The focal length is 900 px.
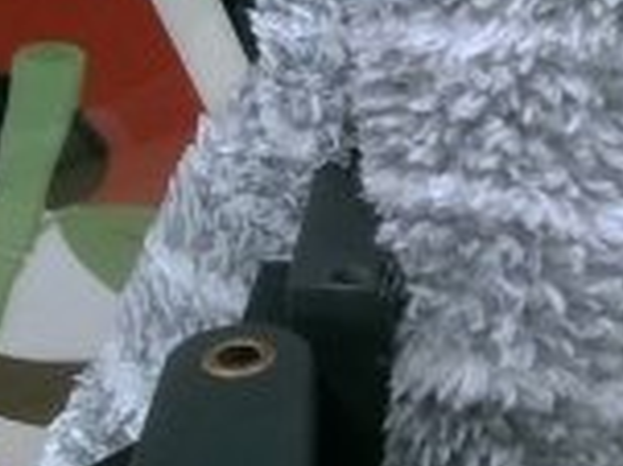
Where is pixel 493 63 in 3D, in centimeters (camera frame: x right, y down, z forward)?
(1.5, -1.4, 7.4)

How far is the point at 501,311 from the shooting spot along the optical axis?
76 millimetres

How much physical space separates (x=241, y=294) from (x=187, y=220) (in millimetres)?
11

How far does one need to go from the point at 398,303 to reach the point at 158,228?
0.128 feet

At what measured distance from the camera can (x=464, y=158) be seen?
7.6 cm

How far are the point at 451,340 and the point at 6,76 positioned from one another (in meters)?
0.071

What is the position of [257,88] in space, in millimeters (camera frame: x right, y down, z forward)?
(-5, -15, 93)

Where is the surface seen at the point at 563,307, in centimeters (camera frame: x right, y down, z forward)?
(2.2, 0.6, 7.5)

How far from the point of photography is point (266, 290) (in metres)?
0.087

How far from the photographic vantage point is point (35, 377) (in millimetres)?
182

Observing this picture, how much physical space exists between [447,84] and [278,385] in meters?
0.028

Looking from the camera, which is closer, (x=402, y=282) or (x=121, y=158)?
(x=402, y=282)

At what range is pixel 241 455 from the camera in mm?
63

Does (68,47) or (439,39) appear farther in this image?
(68,47)

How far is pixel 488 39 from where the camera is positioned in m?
0.074

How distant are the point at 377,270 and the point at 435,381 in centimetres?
1.1

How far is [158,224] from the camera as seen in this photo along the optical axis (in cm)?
11.0

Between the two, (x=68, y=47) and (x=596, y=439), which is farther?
(x=68, y=47)

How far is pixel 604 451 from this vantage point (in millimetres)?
75

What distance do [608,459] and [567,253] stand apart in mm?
18

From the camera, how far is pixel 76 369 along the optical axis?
0.177 metres
